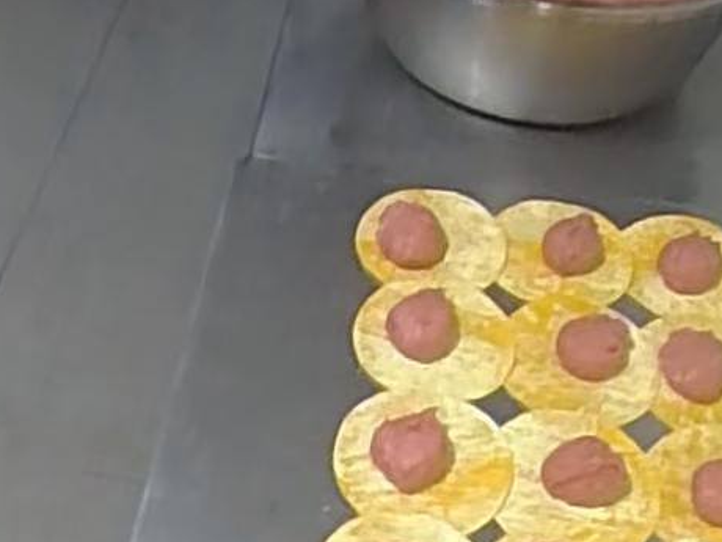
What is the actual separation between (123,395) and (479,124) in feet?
3.287

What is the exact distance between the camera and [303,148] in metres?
0.732

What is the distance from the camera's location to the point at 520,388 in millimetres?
604

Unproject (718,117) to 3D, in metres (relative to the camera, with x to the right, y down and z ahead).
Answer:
(0.268, -0.116, 0.900)

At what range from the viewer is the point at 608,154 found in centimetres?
74.2

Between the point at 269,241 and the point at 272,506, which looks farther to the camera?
the point at 269,241

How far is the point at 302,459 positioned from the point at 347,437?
0.026 metres

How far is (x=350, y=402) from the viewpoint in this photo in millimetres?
588

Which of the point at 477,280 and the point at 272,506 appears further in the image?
the point at 477,280

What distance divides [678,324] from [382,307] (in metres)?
0.159

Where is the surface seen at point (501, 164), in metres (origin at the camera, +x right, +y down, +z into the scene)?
(0.085, -0.065, 0.723)

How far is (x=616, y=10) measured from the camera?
0.647m

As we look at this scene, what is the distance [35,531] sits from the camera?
142.7cm

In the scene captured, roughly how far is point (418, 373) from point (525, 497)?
0.086 meters

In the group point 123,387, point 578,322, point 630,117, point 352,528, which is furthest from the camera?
point 123,387

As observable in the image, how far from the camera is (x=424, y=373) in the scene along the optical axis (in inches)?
24.00

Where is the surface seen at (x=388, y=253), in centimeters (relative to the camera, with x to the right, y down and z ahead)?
(1.5, -1.0, 65.6)

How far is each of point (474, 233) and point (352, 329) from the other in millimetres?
101

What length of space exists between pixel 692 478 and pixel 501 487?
9.3cm

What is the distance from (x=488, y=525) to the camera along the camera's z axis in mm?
547

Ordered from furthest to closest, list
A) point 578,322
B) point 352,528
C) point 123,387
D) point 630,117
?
point 123,387, point 630,117, point 578,322, point 352,528

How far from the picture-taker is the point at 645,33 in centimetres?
66.1

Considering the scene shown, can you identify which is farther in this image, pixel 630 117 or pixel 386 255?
pixel 630 117
